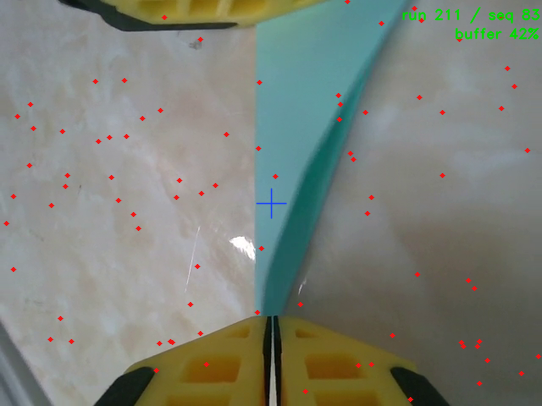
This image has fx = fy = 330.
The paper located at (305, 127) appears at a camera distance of 99 mm.
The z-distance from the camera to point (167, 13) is 90 mm.
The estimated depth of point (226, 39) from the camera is 112 mm.
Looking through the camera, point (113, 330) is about 139 mm away.
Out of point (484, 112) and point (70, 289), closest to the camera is point (484, 112).
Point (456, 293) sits 82 mm from the camera.
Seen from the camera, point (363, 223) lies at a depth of 92 mm.
